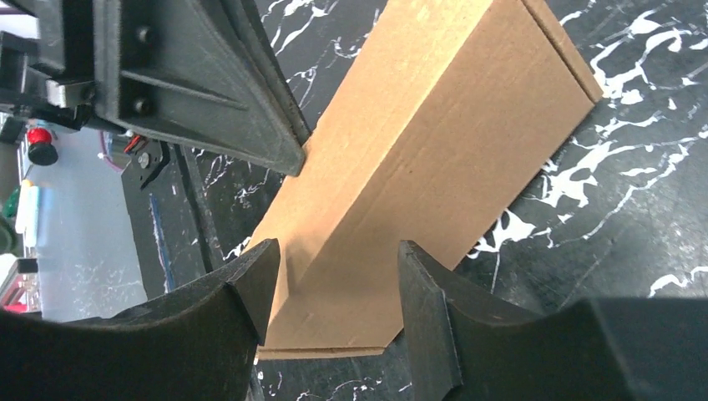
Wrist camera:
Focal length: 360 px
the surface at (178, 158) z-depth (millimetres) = 416
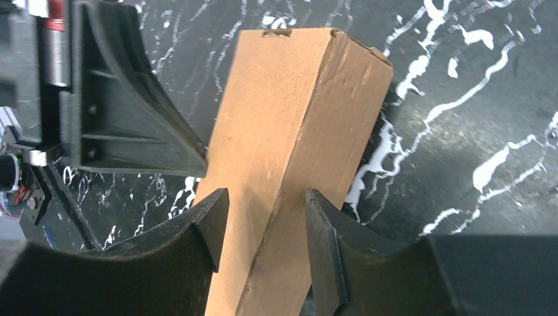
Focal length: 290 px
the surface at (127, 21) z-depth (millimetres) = 180
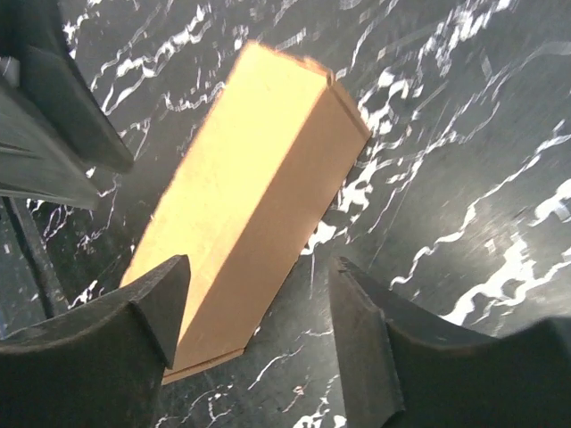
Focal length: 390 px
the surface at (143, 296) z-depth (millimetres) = 98
